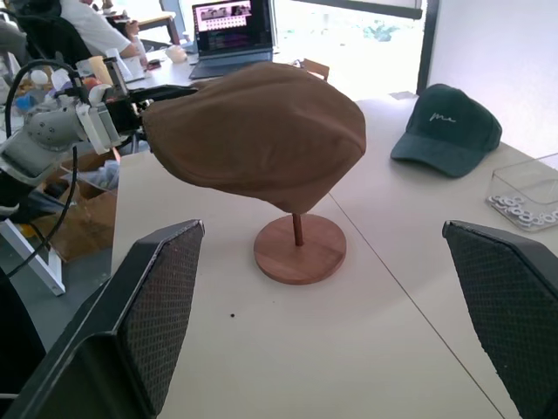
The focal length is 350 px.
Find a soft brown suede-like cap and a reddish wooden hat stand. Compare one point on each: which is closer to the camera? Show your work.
Soft brown suede-like cap: at (257, 140), depth ≈ 35.4 cm
Reddish wooden hat stand: at (298, 249), depth ≈ 51.2 cm
Compare the depths: 35.4 < 51.2
Answer: soft brown suede-like cap
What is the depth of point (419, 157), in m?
0.657
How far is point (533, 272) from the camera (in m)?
0.068
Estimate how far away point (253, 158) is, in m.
0.360
